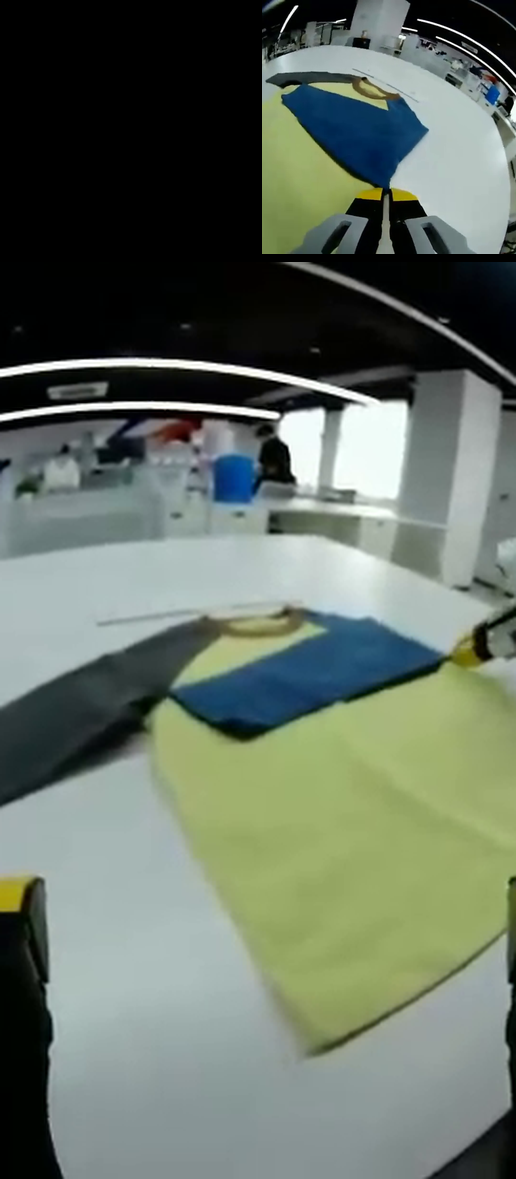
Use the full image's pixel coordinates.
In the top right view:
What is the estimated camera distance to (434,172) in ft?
0.500

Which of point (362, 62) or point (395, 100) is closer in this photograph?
point (395, 100)

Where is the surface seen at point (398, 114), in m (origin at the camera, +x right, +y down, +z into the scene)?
(0.019, -0.024, 0.221)

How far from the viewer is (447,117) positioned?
29.1 cm

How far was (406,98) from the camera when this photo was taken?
295mm

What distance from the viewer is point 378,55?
0.755 meters

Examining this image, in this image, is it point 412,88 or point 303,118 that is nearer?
point 303,118

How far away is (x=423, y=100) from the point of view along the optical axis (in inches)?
12.52

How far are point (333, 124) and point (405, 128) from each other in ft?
0.397

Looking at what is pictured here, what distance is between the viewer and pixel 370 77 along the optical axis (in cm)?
34.4

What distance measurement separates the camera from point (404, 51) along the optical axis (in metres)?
0.855

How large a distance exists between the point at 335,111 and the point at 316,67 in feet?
1.139

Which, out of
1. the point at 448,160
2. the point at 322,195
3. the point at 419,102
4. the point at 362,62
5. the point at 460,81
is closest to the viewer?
the point at 322,195

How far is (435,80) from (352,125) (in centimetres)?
61.2

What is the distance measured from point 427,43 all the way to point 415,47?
2914 mm

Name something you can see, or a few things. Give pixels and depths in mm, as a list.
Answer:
- blue sleeve (357,132): 162 mm

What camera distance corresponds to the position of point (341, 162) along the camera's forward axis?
126 mm

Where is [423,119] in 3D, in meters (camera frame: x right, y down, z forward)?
(0.076, -0.018, 0.243)
